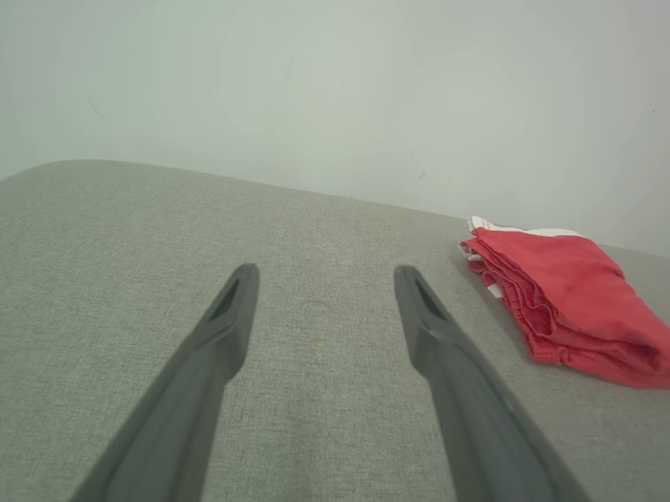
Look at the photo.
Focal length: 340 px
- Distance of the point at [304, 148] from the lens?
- 24.1 inches
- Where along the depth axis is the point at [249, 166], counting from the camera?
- 24.4 inches
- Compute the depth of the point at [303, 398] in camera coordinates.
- 7.7 inches
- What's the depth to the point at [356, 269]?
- 12.0 inches
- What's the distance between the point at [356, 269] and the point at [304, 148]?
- 14.7 inches
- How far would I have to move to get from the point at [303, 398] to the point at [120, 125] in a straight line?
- 23.4 inches
